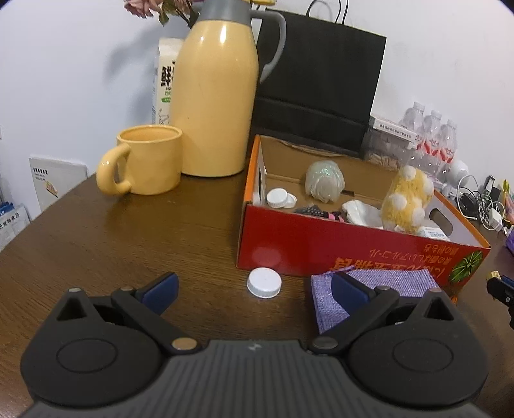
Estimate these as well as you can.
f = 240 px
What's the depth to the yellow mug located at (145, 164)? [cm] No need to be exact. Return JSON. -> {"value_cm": 28}
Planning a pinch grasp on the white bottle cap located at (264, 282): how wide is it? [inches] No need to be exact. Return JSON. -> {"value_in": 1}
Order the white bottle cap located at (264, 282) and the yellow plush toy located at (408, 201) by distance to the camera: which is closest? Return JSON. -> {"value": "white bottle cap"}
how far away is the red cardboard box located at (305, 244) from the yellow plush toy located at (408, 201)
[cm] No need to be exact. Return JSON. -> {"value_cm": 15}
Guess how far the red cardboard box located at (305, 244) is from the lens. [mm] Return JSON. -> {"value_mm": 194}
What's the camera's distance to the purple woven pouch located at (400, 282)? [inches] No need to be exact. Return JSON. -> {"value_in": 7}
